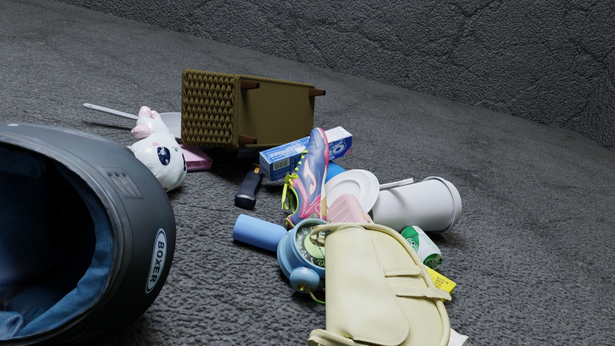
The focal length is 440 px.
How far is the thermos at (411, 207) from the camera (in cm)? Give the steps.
Opposite edges: (372, 208), (462, 209)
Physical size across the view ≈ 19.9 cm
Size in the image = √((462 − 372)² + (209 − 208)²) = 90 px
Depth = focal length × physical size / size in the image = 440 × 19.9 / 90 = 97.3 cm
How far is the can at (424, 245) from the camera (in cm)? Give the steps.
Opposite edges: (408, 226), (439, 266)
Physical size across the view ≈ 10.2 cm
Size in the image = √((439 − 408)² + (266 − 226)²) = 51 px
Depth = focal length × physical size / size in the image = 440 × 10.2 / 51 = 88.0 cm
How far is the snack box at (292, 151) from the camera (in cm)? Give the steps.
Opposite edges: (260, 168), (352, 138)
Physical size across the view ≈ 22.5 cm
Size in the image = √((352 − 260)² + (168 − 138)²) = 97 px
Depth = focal length × physical size / size in the image = 440 × 22.5 / 97 = 102.1 cm
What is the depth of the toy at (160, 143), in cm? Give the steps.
Opposite edges: (137, 116), (183, 182)
Physical size across the view ≈ 16.2 cm
Size in the image = √((183 − 137)² + (182 − 116)²) = 80 px
Depth = focal length × physical size / size in the image = 440 × 16.2 / 80 = 89.1 cm
